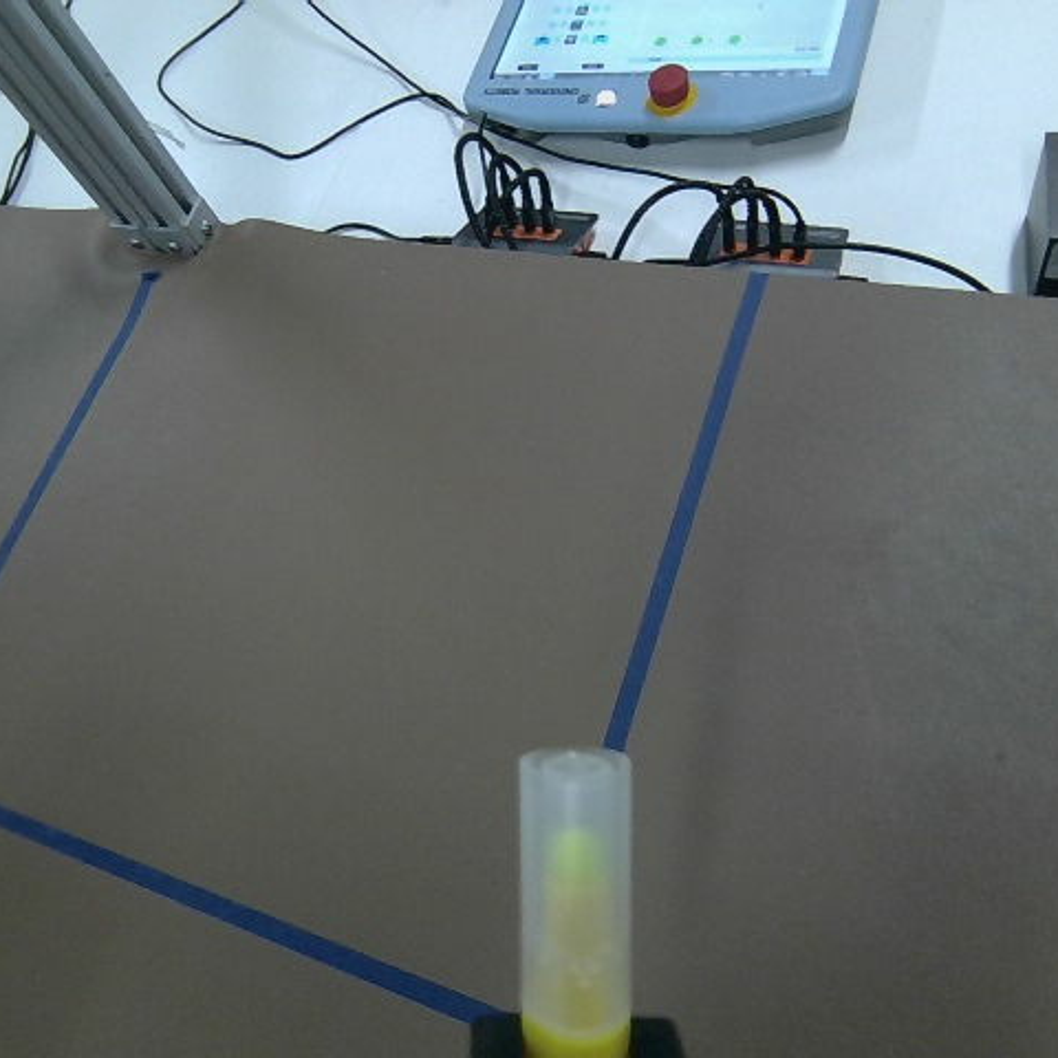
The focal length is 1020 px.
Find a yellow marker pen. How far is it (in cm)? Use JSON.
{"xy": [571, 787], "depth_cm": 15.3}
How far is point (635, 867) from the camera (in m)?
0.44
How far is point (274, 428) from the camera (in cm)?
61.0
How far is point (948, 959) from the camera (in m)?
0.40
